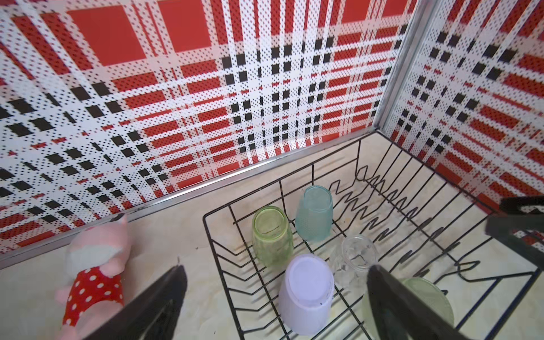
Picture the gripper moving 35 cm forward the way it points: would its fingertips end up short of the frosted cup at (x=314, y=213)?
(1) No (2) Yes
Answer:
1
Is a 10 cm forward movement of the gripper going to undershoot the pink plush at (x=99, y=249) with the fingertips?
(1) No (2) Yes
Answer:
2
Going by the photo, to move the frosted cup at (x=314, y=213) to where the pink plush at (x=99, y=249) is, would you go right or left?
(1) left (2) right
Answer:
1
